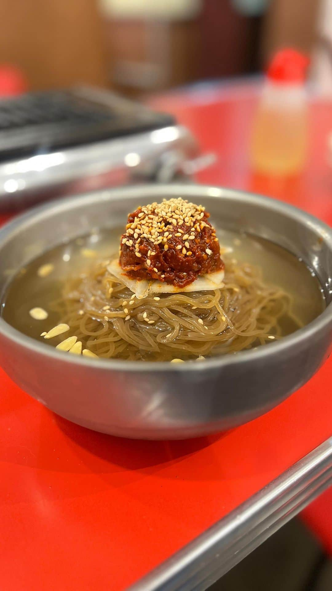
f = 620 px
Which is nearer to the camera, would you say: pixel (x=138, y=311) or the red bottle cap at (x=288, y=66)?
pixel (x=138, y=311)
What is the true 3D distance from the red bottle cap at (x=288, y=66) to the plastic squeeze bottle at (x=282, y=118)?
5.4 centimetres
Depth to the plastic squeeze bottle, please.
67.9 centimetres
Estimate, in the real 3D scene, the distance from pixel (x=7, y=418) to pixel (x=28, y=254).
12.4 centimetres
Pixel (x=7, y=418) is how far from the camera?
38.0 centimetres
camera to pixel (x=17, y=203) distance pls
59.6 centimetres
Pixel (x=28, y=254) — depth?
44.7 centimetres
